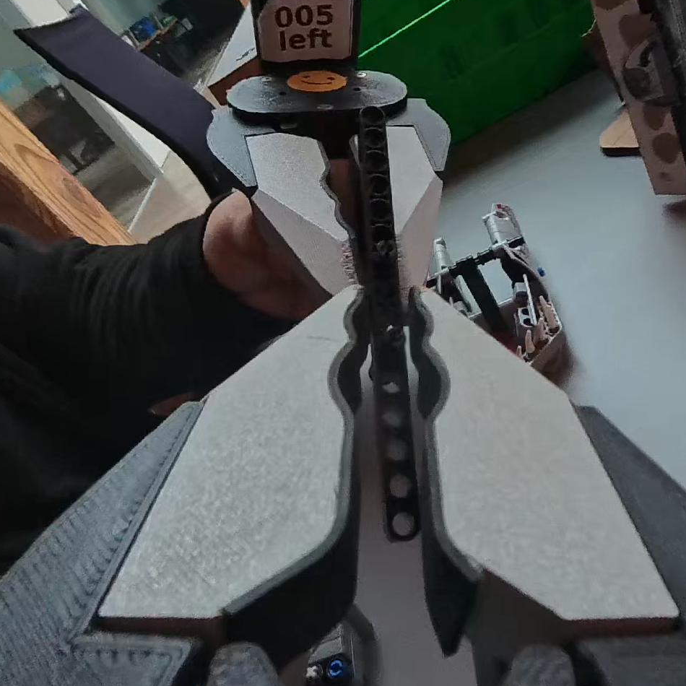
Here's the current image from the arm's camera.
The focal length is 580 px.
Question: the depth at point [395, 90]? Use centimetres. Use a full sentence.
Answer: Relative to the camera, point [395, 90] sits at a depth of 24.1 cm.

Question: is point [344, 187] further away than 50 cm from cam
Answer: no

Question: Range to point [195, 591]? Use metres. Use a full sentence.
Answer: The estimated depth of point [195, 591] from the camera is 0.068 m.

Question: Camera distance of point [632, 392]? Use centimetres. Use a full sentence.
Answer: The z-distance from the camera to point [632, 392] is 23.4 cm.

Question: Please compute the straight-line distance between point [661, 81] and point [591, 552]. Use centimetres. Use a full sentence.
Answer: Point [661, 81] and point [591, 552] sit about 26.5 cm from each other.

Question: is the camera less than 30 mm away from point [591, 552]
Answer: no

